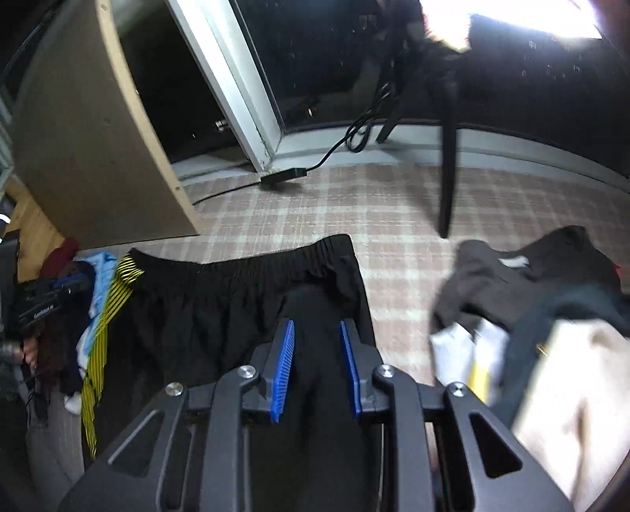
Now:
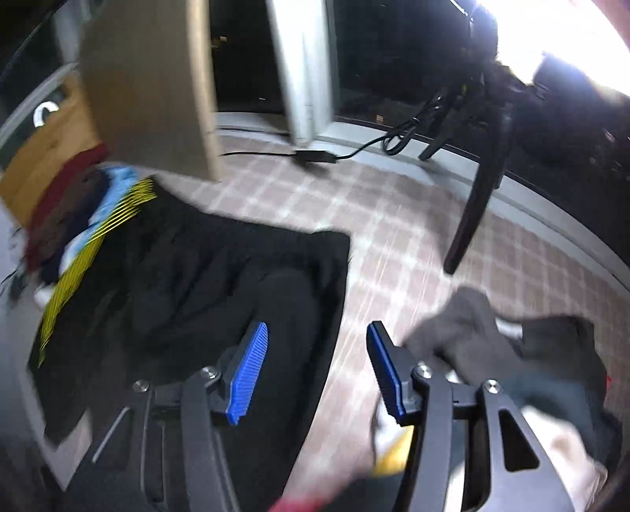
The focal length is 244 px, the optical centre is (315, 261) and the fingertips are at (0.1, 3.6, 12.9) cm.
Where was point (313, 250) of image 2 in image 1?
[321, 258]
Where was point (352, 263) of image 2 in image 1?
[360, 260]
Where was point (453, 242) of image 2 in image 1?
[440, 207]
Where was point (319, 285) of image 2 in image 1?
[338, 288]
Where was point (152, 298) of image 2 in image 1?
[187, 366]
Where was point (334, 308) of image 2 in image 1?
[358, 305]
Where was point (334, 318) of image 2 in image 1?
[362, 314]
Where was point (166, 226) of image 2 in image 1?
[171, 296]
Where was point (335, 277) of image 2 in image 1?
[351, 275]
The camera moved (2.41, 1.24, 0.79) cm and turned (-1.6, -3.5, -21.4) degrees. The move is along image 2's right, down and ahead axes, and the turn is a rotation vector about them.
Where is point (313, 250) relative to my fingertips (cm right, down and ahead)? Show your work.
Match in image 1: (321, 258)
Lens distortion: small
Without the rotation = (321, 258) rotated by (1.6, 3.5, 21.4) degrees = (338, 256)
Disparity in x = 338 - 313 = 25 px
Pixels from centre = 338 - 315 = 23 px
Depth = (focal length × move right - pixels from centre × move ahead) / disparity = (244 × 2.41 - 23 × 0.79) / 25 = (588.04 - 18.17) / 25 = 569.87 / 25 = 22.8 cm
Right of the camera = (x - centre x) × depth / focal length = (313 - 315) × 22.8 / 244 = -0.2 cm
Down from the camera = (y - centre y) × depth / focal length = (250 - 261) × 22.8 / 244 = -1.0 cm
Offset = (right, down, depth) - fingertips = (-0.2, -1.0, 22.8) - (0.1, 3.6, 12.9) = (-0.3, -4.6, 9.9) cm
If I closed now, would that point be between the fingertips? no
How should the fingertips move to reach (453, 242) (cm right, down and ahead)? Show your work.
Match in image 1: (440, 207)
Lens distortion: significant, but it mostly cancels in the depth
Without the rotation = (440, 207) rotated by (1.6, 3.5, 21.4) degrees = (473, 252)
Disparity in x = 473 - 453 = 20 px
Pixels from centre = 473 - 315 = 158 px
Depth = (focal length × move right - pixels from centre × move ahead) / disparity = (244 × 2.41 - 158 × 0.79) / 20 = (588.04 - 124.82) / 20 = 463.22 / 20 = 23.2 cm
Right of the camera ≈ 14.9 cm
Down from the camera ≈ -2.1 cm
Offset = (right, down, depth) - fingertips = (14.9, -2.1, 23.2) - (0.1, 3.6, 12.9) = (14.8, -5.7, 10.3) cm
If I closed now, would that point be between the fingertips? no
